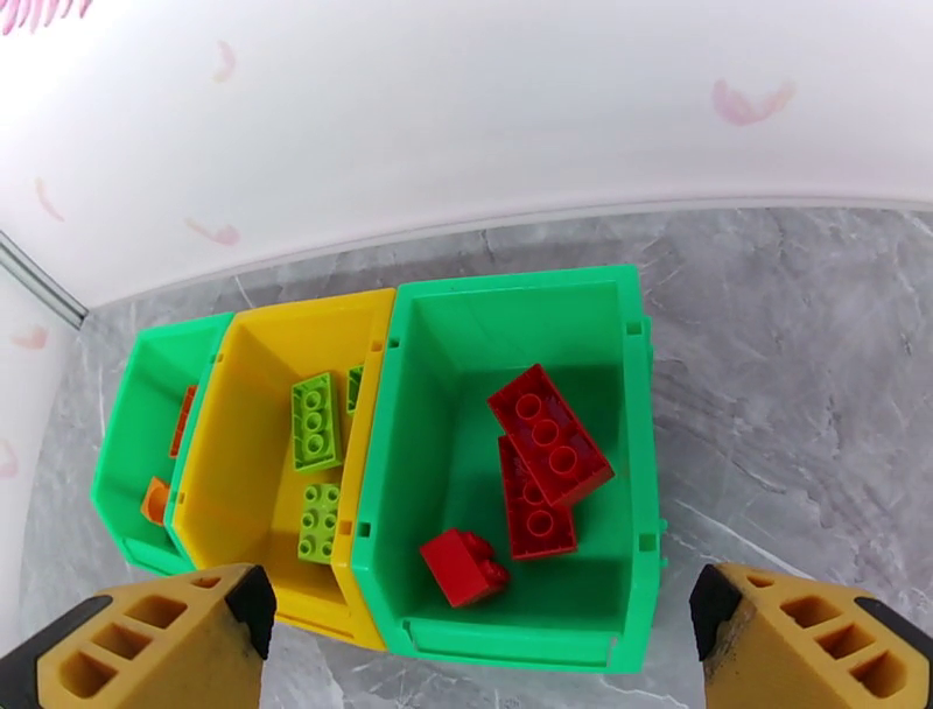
Prompt: If the robot pushed the long light green lego at [315, 416] sideways toward the red lego at [458, 557], would it push to the left or right, as seen by the camera? Format: JSON
Response: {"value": "right"}

Prompt: After a horizontal flip of the image, would the red lego at [458, 557] sit on the left side of the long light green lego at [315, 416]? Format: JSON
Response: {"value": "yes"}

